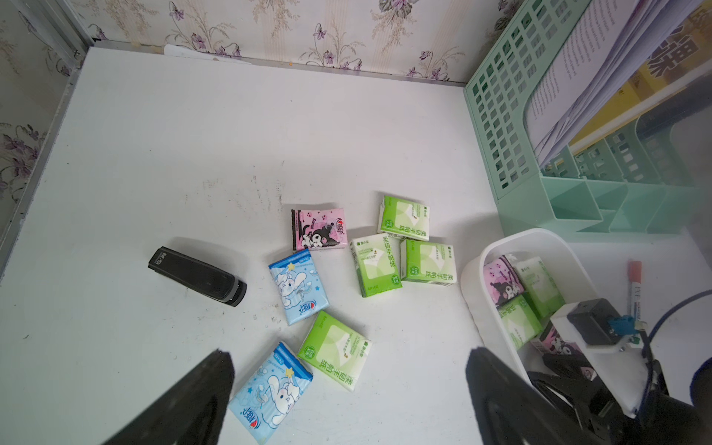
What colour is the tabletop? White
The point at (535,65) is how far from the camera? Depth: 37.7 centimetres.
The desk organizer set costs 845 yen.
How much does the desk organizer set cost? The desk organizer set costs 845 yen.
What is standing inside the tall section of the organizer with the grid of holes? Papers and a yellow book or folder
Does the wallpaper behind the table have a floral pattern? Yes, the wallpaper is decorated with flowers.
